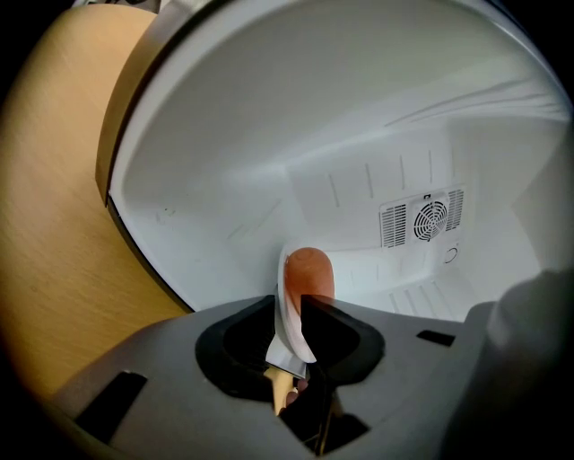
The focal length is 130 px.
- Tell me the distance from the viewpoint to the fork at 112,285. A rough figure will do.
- I don't see any fork in this image.
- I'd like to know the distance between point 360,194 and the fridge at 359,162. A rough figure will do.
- My estimate is 5 cm.
